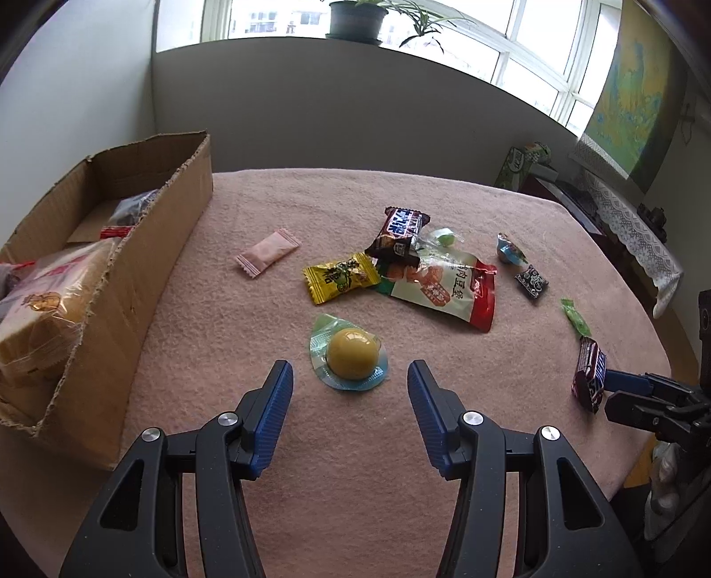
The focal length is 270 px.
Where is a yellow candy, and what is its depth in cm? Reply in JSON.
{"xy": [354, 350], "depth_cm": 13.1}
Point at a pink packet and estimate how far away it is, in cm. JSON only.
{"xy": [280, 243], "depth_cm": 19.0}
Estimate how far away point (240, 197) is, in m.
0.226
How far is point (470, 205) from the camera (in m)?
0.297
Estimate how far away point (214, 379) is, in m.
0.122
